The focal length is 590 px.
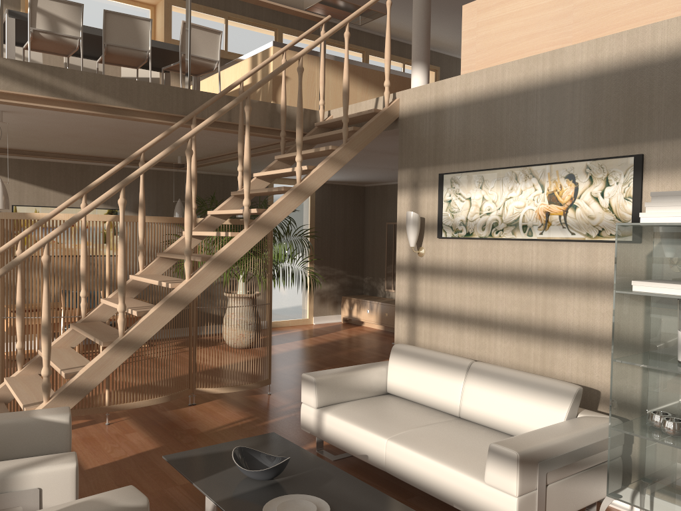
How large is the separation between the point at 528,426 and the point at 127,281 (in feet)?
10.0

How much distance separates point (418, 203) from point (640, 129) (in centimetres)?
177

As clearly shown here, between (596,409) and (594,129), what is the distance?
65.1 inches

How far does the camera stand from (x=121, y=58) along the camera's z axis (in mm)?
5572

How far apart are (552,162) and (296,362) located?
4174 mm

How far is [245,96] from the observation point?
4.02 metres

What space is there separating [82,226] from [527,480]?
3.43m

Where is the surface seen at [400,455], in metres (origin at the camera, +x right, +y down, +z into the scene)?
(0.32, 1.09, 3.21)

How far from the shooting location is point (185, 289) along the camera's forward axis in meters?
3.81

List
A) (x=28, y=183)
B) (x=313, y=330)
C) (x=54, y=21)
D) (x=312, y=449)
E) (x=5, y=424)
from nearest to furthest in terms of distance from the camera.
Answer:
1. (x=5, y=424)
2. (x=312, y=449)
3. (x=54, y=21)
4. (x=28, y=183)
5. (x=313, y=330)

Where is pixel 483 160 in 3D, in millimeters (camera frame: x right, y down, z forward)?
(1006, -665, 4140)

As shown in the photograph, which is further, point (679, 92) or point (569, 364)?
point (569, 364)

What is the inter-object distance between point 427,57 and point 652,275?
167 inches

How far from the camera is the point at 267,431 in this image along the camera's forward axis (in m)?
4.53

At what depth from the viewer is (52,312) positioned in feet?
14.5

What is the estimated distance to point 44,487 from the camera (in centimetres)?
234

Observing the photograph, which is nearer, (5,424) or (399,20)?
(5,424)

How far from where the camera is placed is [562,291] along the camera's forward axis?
3.66 meters

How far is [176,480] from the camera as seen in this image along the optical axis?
3.62 meters

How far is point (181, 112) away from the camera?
484cm

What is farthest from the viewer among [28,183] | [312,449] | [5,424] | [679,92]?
[28,183]

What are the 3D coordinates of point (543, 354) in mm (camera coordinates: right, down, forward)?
(1294, 631, 3769)
